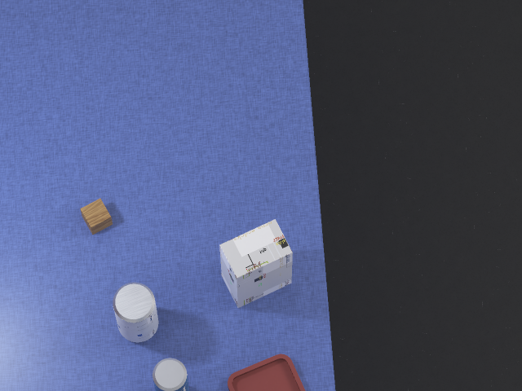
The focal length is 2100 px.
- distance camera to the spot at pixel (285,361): 3.37 m
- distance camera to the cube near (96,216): 3.42 m
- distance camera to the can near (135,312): 3.27 m
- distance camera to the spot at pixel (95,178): 3.48 m
